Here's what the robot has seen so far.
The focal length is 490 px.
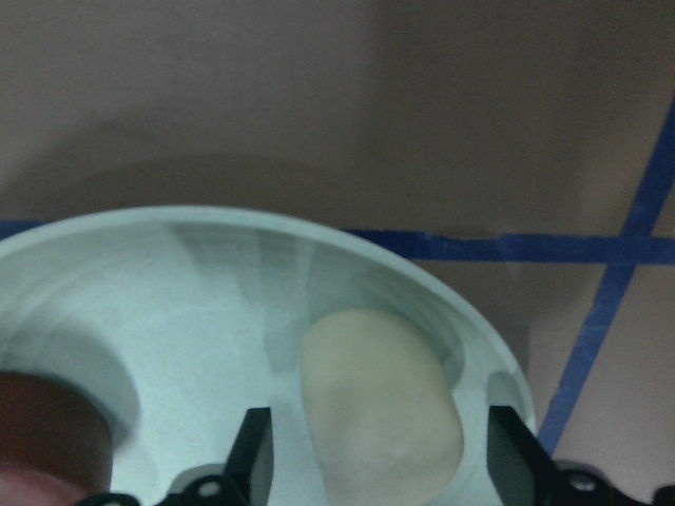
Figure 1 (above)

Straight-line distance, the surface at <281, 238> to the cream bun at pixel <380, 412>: 53 millimeters.
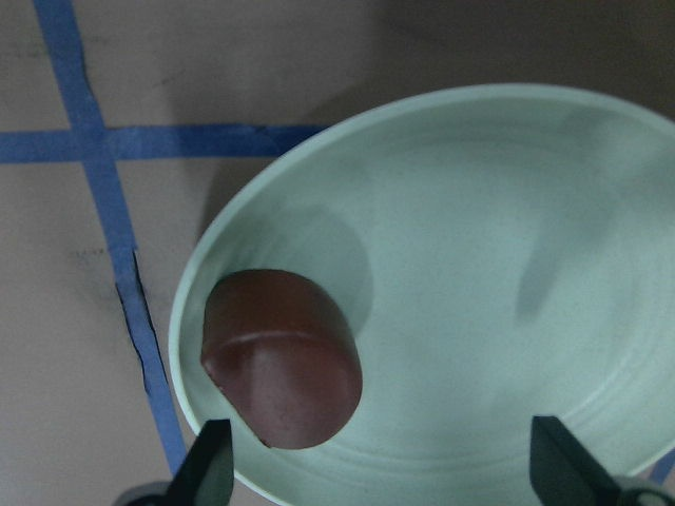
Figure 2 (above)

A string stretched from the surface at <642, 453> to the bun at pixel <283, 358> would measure 161 millimeters.
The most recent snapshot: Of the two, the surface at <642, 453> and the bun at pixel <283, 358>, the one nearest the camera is the bun at pixel <283, 358>.
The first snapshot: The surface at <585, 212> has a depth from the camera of 142 millimeters.
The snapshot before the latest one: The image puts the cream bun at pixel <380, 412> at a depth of 128 millimeters.
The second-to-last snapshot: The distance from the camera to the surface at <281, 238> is 131 millimeters.
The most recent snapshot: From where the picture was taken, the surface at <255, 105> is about 144 millimeters away.
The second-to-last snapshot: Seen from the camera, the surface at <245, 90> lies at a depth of 118 millimeters.
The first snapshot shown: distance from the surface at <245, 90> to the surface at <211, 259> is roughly 46 millimeters
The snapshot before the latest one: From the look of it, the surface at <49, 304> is 138 millimeters from the camera.
